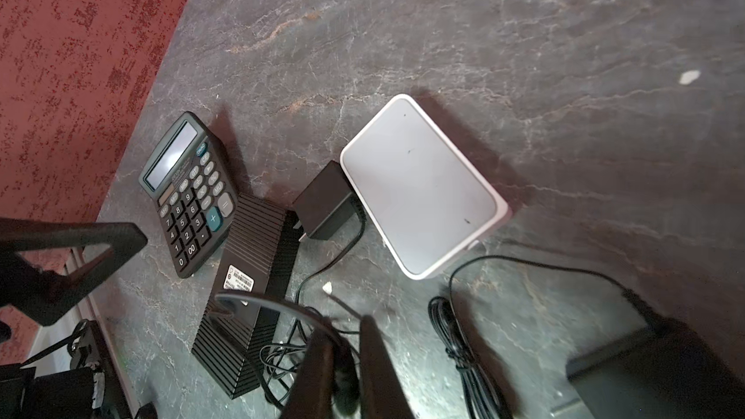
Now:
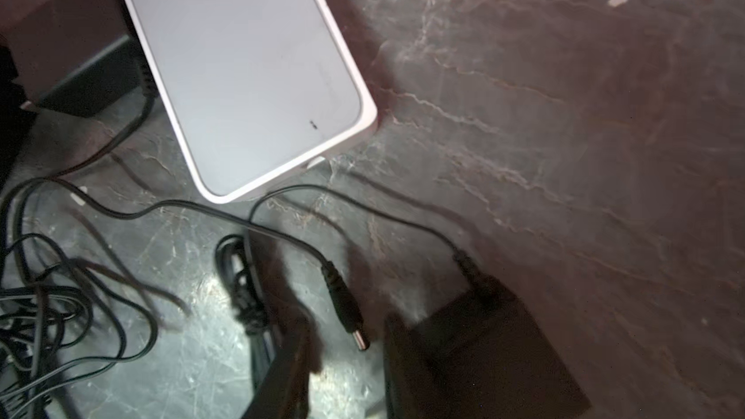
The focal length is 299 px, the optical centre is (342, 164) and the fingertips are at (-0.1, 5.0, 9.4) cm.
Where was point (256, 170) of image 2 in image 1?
[437, 255]
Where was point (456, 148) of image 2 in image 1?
[581, 216]
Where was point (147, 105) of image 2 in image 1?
[362, 227]
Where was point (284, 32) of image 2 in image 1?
[435, 170]
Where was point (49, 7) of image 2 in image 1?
[311, 186]
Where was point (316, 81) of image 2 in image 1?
[462, 194]
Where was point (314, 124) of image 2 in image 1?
[467, 221]
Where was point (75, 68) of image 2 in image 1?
[328, 215]
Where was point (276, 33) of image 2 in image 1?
[430, 172]
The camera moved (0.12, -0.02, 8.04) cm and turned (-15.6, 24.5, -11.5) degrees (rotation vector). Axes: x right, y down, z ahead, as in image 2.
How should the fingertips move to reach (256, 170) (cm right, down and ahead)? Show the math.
In image 1: (437, 255)
Lens distortion: small
With the camera's turn undone = (437, 255) rotated by (15.6, -24.5, 11.5) degrees = (294, 172)
Shift in x = 294 − 256 = 38 px
Pixels from centre = 294 − 342 = -48 px
Depth = (focal length × move right − pixels from centre × move ahead) ÷ shift = (299 × 0.12 − (-48) × 8.04) ÷ 38 = (35.88 − (-385.92)) ÷ 38 = 421.8 ÷ 38 = 11.1 cm
Right of the camera = (x − centre x) × depth ÷ focal length = (256 − 342) × 11.1 ÷ 299 = -3.2 cm
Down from the camera = (y − centre y) × depth ÷ focal length = (170 − 164) × 11.1 ÷ 299 = 0.2 cm
Offset = (right, down, depth) − fingertips = (-3.2, 0.2, 11.1) − (-0.1, 5.0, 9.4) = (-3.1, -4.8, 1.7) cm
Between the fingers? no
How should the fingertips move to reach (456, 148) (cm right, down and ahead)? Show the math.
In image 1: (581, 216)
Lens distortion: small
With the camera's turn undone = (581, 216) rotated by (15.6, -24.5, 11.5) degrees = (411, 157)
Shift in x = 411 − 456 = -45 px
Pixels from centre = 411 − 342 = 69 px
Depth = (focal length × move right − pixels from centre × move ahead) ÷ shift = (299 × 0.12 − 69 × 8.04) ÷ (-45) = (35.88 − 554.76) ÷ (-45) = -518.88 ÷ (-45) = 11.5 cm
Right of the camera = (x − centre x) × depth ÷ focal length = (456 − 342) × 11.5 ÷ 299 = 4.4 cm
Down from the camera = (y − centre y) × depth ÷ focal length = (148 − 164) × 11.5 ÷ 299 = -0.6 cm
Offset = (right, down, depth) − fingertips = (4.4, -0.6, 11.5) − (-0.1, 5.0, 9.4) = (4.5, -5.6, 2.1) cm
Between the fingers? no
